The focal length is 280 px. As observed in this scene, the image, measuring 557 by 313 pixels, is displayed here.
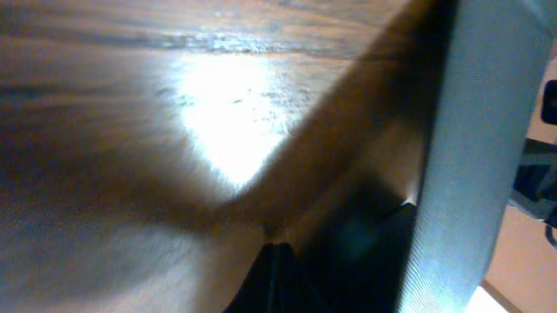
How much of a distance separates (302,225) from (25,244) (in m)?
0.085

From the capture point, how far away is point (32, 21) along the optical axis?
26mm

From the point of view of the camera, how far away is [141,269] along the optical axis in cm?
6.2

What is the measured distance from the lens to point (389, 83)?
0.081 m

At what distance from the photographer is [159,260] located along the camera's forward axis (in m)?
0.065

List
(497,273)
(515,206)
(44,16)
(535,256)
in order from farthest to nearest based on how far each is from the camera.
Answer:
(497,273) > (535,256) > (515,206) > (44,16)

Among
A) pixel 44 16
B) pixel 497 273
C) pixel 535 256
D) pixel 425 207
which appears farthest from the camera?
pixel 497 273

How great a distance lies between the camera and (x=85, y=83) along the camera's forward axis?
0.103ft

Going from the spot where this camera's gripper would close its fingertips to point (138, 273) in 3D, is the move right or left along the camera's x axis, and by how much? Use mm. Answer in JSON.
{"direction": "left", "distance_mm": 31}

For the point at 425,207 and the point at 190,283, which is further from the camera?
the point at 425,207

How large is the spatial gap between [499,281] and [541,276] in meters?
0.097

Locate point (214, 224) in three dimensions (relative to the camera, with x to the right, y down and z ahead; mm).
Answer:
(-16, 17, 70)

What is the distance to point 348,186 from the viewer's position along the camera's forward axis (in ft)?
0.389

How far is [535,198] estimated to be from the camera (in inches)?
9.95

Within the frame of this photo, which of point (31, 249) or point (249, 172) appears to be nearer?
point (31, 249)

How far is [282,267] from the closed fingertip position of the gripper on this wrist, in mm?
22

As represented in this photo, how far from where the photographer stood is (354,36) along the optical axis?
0.057m

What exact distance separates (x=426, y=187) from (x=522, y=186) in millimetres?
241

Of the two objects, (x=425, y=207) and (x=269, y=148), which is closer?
(x=269, y=148)

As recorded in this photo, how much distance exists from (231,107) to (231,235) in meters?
0.044

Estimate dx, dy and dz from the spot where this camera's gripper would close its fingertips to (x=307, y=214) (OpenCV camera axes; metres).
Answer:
(0.012, -0.012, 0.012)

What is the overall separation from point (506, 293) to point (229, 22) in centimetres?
97.2

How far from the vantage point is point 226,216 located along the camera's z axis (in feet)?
0.232

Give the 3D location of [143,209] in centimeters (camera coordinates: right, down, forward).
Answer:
(-2.4, 0.9, 5.0)

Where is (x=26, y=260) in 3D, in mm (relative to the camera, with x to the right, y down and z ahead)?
(-37, 15, 41)

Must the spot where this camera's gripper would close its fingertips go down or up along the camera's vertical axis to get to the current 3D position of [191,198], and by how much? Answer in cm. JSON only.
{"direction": "up", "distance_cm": 2.5}
